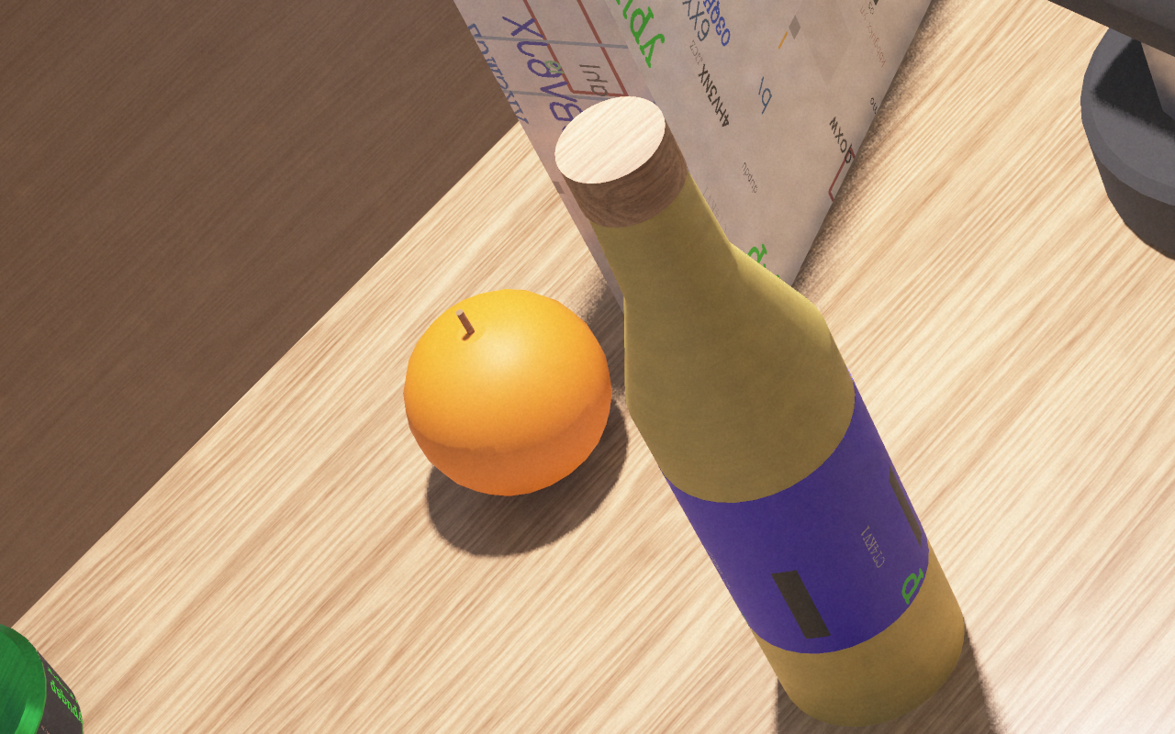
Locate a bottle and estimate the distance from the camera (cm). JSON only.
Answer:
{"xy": [763, 436], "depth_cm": 81.1}

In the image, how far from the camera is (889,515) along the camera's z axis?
2.828ft

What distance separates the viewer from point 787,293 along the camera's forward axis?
818mm

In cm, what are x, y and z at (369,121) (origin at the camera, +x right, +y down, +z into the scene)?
(-19.6, -22.0, 270.2)

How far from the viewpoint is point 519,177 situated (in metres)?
1.126

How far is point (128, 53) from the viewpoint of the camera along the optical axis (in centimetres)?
289.8

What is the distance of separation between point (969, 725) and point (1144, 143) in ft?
0.674

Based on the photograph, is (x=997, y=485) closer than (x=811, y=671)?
No

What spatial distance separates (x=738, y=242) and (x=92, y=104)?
1.948m

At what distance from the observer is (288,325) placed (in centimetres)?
256.7

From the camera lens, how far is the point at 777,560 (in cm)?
84.9

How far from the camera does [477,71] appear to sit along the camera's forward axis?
105.97 inches

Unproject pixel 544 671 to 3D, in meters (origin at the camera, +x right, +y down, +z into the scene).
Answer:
(-0.014, 0.098, 0.969)

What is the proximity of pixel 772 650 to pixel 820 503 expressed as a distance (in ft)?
0.250

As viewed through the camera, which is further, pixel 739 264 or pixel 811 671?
pixel 811 671

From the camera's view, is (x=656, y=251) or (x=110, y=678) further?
(x=110, y=678)

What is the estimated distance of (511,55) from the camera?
3.149 feet

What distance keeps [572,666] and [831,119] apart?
219 mm
